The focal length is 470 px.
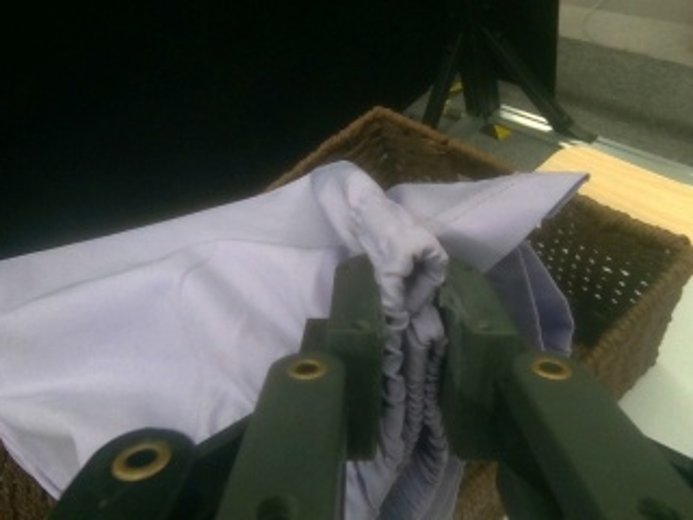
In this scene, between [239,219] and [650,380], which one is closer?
[239,219]

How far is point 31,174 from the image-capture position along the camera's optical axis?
31.92 inches

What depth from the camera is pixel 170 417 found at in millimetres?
123

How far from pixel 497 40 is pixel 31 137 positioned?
1133 mm

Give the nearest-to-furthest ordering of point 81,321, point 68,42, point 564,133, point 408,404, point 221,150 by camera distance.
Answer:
point 408,404, point 81,321, point 68,42, point 221,150, point 564,133

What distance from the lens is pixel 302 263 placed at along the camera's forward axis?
143 millimetres

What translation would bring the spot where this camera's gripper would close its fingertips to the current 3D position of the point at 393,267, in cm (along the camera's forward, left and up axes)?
(-2.1, 0.3, 0.7)

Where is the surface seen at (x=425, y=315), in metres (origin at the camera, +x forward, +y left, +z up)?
(0.091, -0.015, -0.011)

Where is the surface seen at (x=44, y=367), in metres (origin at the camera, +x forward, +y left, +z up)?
(0.151, 0.096, -0.034)

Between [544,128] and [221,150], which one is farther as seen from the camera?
[544,128]

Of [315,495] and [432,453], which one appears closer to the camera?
[315,495]

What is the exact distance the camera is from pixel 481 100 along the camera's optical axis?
4.775ft

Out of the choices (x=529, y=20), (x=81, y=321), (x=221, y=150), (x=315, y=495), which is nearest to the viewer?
(x=315, y=495)

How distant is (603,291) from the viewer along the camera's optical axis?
11.98 inches

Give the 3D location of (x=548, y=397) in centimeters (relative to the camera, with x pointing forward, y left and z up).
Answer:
(6.4, -2.8, -1.9)

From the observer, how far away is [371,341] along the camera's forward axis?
77 millimetres

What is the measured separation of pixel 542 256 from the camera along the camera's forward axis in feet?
1.104

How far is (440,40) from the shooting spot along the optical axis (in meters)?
1.319

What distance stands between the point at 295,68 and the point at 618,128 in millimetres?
949

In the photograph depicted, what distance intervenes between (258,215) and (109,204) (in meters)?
0.862

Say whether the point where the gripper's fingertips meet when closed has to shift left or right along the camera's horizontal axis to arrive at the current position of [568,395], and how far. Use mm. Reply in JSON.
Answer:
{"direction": "right", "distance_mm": 19}

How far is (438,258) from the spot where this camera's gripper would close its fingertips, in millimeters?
22

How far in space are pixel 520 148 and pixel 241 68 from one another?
883 mm

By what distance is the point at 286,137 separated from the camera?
1124mm

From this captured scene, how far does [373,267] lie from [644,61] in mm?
1775

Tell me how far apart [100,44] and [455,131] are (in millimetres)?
1062

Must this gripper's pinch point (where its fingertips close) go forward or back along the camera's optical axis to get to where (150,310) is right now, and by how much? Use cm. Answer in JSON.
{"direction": "forward", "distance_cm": 4.1}
